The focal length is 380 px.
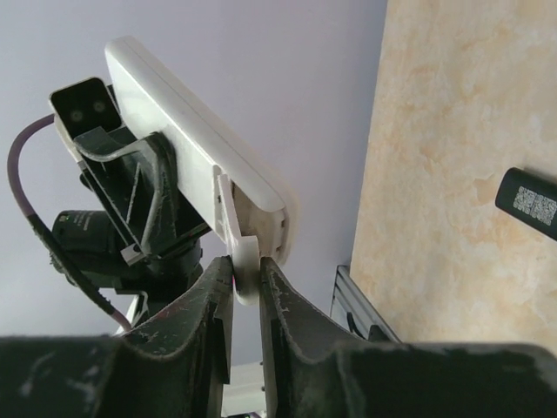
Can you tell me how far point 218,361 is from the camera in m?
0.096

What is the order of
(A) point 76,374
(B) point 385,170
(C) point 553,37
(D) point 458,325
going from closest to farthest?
1. (A) point 76,374
2. (C) point 553,37
3. (D) point 458,325
4. (B) point 385,170

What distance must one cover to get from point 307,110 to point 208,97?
0.190m

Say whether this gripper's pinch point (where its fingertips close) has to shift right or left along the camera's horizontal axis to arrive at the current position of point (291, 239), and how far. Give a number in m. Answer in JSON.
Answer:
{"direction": "right", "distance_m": 0.018}

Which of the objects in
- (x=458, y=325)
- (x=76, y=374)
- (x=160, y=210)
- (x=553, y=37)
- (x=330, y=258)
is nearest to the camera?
(x=76, y=374)

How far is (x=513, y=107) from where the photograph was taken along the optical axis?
364mm

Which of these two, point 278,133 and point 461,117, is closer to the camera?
point 461,117

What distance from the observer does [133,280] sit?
0.330 meters

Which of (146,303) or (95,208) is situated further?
(95,208)

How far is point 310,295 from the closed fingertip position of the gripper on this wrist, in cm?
71.1

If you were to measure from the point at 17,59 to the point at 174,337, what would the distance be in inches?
30.09

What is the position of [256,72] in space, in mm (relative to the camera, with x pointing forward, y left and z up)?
(698, 42, 253)

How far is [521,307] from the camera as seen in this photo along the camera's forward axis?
344 mm

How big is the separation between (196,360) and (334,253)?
770 mm

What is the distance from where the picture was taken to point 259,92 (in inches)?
27.87

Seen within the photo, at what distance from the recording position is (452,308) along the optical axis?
440 millimetres

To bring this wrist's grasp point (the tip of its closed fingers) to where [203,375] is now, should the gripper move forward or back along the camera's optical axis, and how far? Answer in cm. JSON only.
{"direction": "back", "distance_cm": 8.1}

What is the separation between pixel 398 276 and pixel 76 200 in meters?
0.595

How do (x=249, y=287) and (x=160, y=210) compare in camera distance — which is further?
(x=160, y=210)

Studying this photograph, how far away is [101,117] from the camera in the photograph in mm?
279

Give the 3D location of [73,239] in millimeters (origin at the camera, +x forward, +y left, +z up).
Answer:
(296, 168, -25)

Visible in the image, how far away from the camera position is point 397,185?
0.585 meters

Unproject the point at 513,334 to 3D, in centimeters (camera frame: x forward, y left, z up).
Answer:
(35.2, -21.3, -11.5)

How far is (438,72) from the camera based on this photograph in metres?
0.489

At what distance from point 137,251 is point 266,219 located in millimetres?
132

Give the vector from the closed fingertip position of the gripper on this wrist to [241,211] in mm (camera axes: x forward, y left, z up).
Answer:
(-3, 1, 21)

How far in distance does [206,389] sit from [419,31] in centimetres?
58.9
